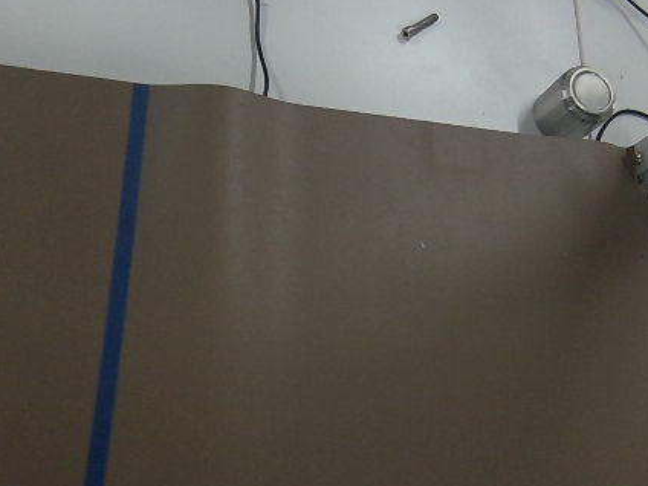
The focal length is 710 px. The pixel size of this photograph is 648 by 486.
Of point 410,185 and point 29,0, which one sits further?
point 29,0

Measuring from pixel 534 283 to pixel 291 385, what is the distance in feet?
0.613

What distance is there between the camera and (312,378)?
1.429 ft

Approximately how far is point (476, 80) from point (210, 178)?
1.038ft

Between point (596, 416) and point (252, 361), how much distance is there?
237mm

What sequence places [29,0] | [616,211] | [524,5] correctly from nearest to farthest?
[616,211] → [29,0] → [524,5]

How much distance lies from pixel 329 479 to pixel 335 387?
0.054m

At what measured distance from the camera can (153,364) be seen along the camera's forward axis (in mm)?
416

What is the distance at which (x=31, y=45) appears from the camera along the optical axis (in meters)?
0.565

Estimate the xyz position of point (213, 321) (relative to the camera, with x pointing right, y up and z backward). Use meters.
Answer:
(-0.066, -0.047, -0.431)

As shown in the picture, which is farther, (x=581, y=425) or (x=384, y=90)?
(x=384, y=90)

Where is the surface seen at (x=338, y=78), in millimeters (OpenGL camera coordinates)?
(13, 144, -625)

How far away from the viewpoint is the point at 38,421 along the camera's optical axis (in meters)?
0.393

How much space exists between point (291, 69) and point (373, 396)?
30.6cm

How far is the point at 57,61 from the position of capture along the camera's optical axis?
567 mm

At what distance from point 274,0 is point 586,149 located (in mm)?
298

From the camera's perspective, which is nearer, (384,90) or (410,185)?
(410,185)

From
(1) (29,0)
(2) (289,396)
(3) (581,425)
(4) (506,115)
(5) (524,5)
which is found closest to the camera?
(2) (289,396)

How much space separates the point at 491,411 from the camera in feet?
1.497

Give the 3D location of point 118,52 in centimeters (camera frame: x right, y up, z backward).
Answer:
(-16.4, 15.2, -58.1)

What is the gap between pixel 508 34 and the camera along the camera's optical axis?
2.245 ft

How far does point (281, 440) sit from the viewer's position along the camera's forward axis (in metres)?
0.420

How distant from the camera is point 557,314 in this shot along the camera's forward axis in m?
0.488
